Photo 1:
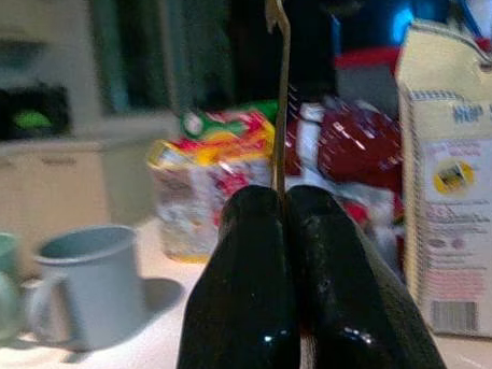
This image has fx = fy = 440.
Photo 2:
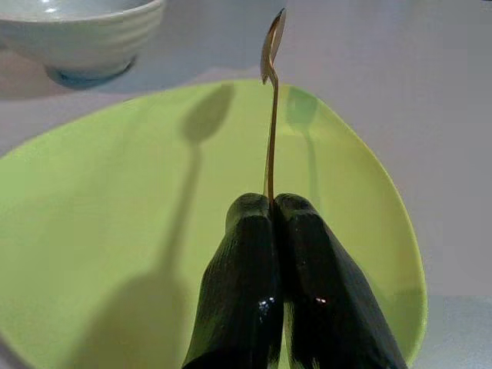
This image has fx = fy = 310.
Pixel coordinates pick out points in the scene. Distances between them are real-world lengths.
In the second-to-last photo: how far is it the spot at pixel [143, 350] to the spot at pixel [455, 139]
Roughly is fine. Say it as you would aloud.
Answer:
twenty-seven centimetres
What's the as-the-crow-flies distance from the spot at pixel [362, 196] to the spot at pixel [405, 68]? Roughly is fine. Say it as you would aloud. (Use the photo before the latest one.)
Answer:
twelve centimetres
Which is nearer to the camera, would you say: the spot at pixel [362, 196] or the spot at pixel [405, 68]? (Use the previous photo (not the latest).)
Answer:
the spot at pixel [405, 68]
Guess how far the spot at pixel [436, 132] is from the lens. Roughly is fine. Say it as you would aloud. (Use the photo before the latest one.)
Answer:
twenty-eight centimetres
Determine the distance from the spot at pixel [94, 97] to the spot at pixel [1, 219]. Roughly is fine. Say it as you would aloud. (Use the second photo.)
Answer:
twelve centimetres
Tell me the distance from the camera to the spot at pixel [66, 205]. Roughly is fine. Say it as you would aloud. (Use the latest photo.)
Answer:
fifteen centimetres
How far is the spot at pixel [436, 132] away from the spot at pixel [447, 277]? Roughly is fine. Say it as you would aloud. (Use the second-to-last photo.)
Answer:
ten centimetres
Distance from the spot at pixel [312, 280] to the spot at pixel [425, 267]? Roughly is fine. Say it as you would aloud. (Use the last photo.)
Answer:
eleven centimetres
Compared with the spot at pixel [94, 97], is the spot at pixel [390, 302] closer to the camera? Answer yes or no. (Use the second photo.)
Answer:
yes
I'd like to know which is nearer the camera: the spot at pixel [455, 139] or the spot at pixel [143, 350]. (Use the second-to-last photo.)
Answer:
the spot at pixel [455, 139]
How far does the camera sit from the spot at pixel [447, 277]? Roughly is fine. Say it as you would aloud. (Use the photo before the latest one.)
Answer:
thirty centimetres
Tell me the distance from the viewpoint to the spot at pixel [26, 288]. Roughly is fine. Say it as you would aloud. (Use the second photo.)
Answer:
twelve centimetres
